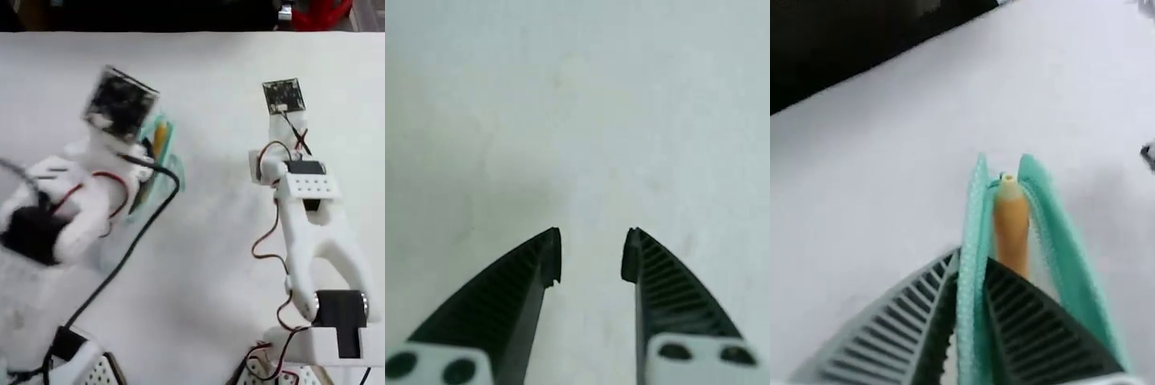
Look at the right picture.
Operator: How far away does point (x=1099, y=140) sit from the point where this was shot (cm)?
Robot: Maybe 33.2 cm.
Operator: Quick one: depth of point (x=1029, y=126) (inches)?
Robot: 13.7 in from the camera.
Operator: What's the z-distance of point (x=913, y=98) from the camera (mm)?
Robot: Somewhere near 369 mm.
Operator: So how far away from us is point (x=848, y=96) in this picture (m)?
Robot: 0.379 m.
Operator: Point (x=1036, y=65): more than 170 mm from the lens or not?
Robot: yes
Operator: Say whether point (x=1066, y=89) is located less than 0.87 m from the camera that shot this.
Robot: yes
